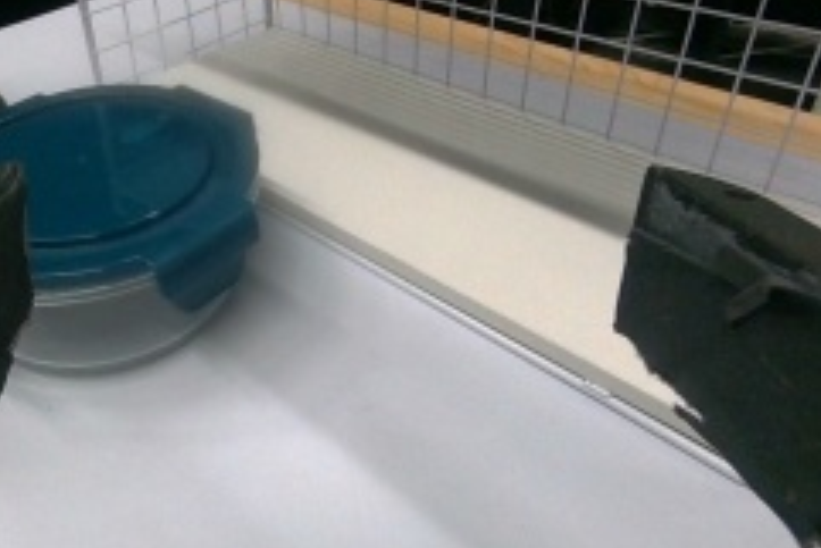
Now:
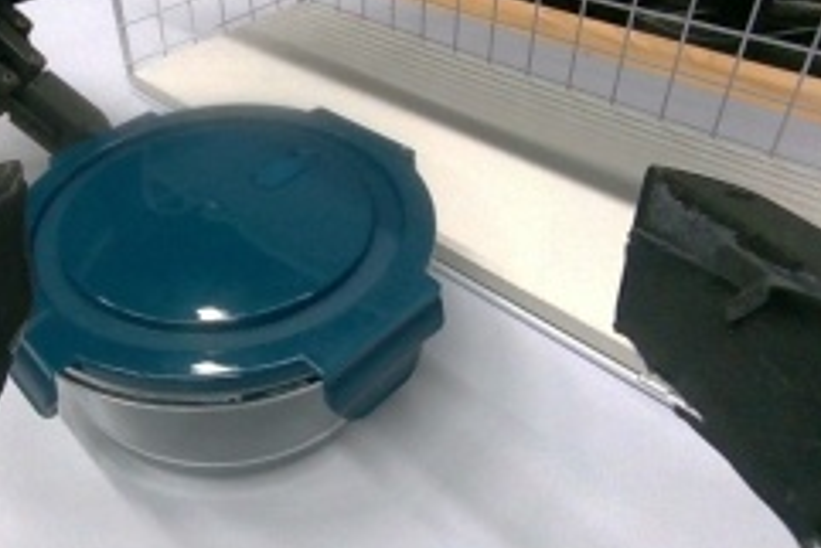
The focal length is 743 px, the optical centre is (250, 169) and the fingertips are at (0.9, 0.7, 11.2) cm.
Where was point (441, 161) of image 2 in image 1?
[401, 180]
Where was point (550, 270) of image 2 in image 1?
[503, 284]
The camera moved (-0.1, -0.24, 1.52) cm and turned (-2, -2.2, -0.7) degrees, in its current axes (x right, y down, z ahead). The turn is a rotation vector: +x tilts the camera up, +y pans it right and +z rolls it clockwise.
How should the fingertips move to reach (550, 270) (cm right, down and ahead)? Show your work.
Same point in image 1: (503, 284)
Lens distortion: small
With the camera's turn undone = (503, 284) rotated by (2, 2.2, 0.7) degrees = (533, 262)
Disparity in x = 533 - 550 = -17 px
Pixels from centre = 533 - 250 = 283 px
Depth = (focal length × move right - pixels from centre × move ahead) / disparity = (743 × (-0.1) - 283 × 1.52) / (-17) = (-74.3 - 430.16) / (-17) = -504.46 / (-17) = 29.7 cm
Right of the camera = (x - centre x) × depth / focal length = (550 - 250) × 29.7 / 743 = 12.0 cm
Down from the camera = (y - centre y) × depth / focal length = (270 - 169) × 29.7 / 743 = 4.0 cm
From the fingertips = (right, down, depth) - fingertips = (12.0, 4.0, 29.7) - (0.9, 0.7, 11.2) = (11.1, 3.3, 18.5) cm
Between the fingers? no
